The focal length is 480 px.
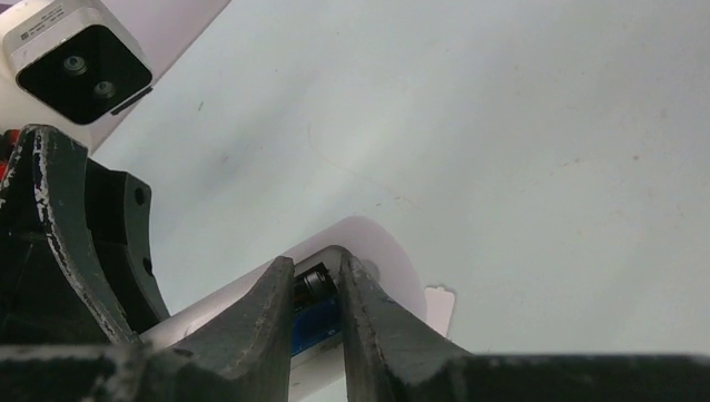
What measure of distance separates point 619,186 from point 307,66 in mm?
352

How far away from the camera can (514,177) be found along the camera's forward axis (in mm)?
462

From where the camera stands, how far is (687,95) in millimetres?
460

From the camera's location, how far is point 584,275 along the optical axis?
1.357 ft

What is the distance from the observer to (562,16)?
0.524 meters

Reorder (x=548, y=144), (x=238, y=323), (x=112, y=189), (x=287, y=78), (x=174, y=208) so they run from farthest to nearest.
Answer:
(x=287, y=78) > (x=174, y=208) > (x=548, y=144) > (x=112, y=189) > (x=238, y=323)

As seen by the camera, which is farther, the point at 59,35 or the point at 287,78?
the point at 287,78

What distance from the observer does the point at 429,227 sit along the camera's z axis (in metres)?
0.460

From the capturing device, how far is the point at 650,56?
48.4cm

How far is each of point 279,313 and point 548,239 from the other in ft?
1.246

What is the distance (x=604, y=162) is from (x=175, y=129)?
470 millimetres

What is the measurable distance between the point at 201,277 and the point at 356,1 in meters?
0.381

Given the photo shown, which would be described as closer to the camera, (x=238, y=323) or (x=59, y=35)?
(x=238, y=323)

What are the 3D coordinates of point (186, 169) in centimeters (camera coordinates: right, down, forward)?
(-19.9, -3.7, 55.0)

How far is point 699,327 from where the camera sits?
1.250 ft

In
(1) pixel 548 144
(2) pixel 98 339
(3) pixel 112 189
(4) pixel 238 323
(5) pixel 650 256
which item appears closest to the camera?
(4) pixel 238 323

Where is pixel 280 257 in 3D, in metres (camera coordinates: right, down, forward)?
(-0.022, 0.017, 0.141)

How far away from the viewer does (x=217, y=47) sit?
621mm

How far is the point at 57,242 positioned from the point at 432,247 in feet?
1.148

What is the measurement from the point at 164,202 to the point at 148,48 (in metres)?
0.249

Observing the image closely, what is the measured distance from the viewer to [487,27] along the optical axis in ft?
1.770

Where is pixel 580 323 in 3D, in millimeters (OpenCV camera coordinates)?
(182, 99, 399)

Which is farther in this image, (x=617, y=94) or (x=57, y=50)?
(x=617, y=94)
